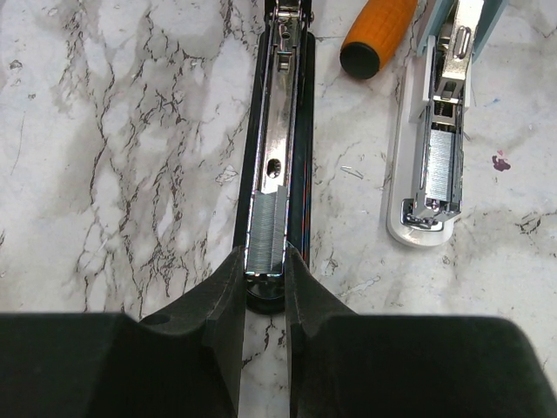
- the point at (394, 36) vs the point at (251, 294) nearer: The point at (251, 294)
- larger camera distance the point at (58, 93) or the point at (264, 301): The point at (58, 93)
- depth to the point at (260, 116): 15.8 centimetres
